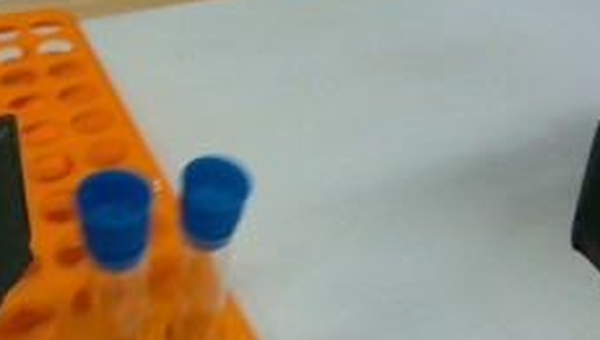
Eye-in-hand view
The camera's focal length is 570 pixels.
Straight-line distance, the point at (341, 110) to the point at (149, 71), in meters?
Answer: about 0.126m
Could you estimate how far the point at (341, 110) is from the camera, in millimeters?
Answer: about 357mm
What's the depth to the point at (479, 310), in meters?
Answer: about 0.263m
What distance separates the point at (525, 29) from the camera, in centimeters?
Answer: about 48.1cm
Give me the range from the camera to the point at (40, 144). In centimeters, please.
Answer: about 22.7cm
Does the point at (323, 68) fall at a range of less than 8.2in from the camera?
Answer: no
